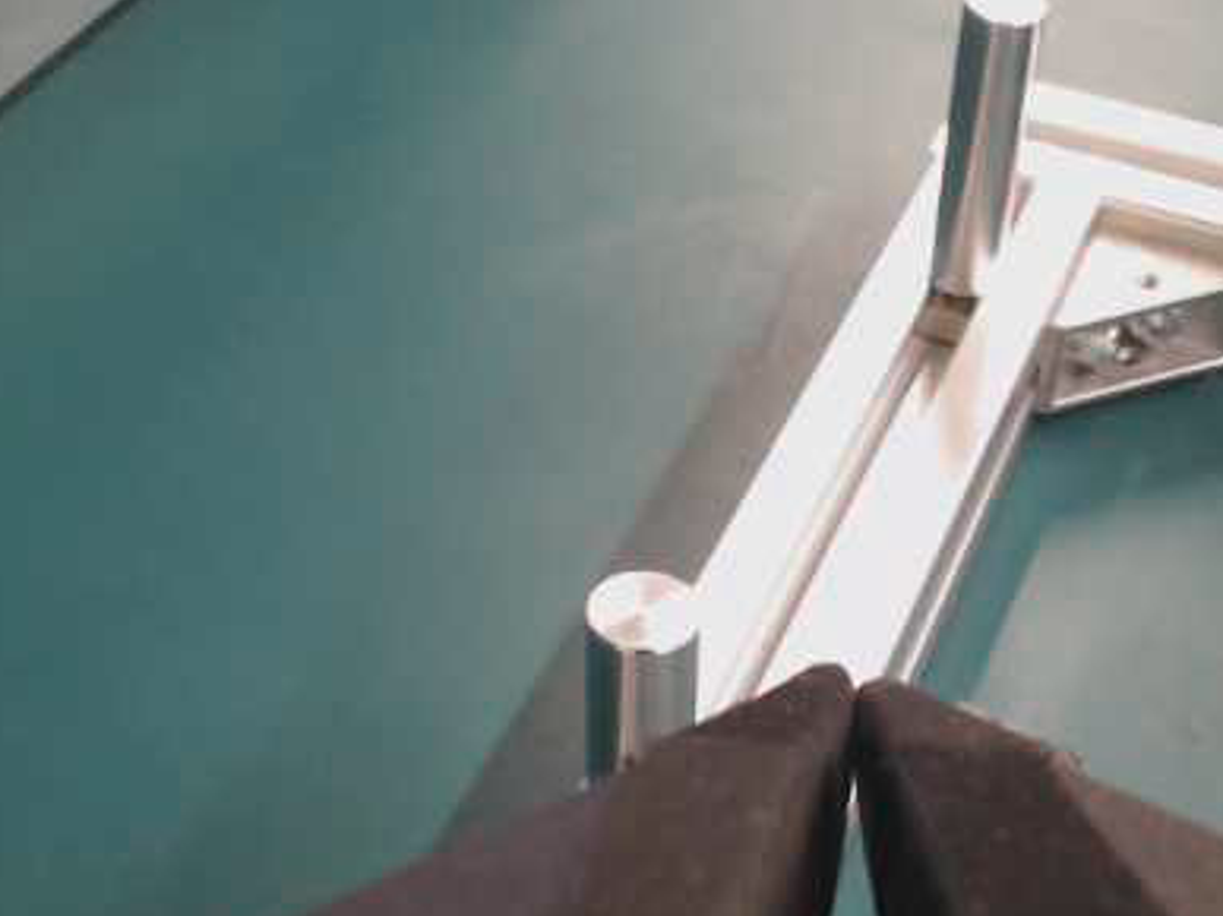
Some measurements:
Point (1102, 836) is 16.2 centimetres above the tabletop.
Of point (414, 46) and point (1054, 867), point (1054, 867) is higher.
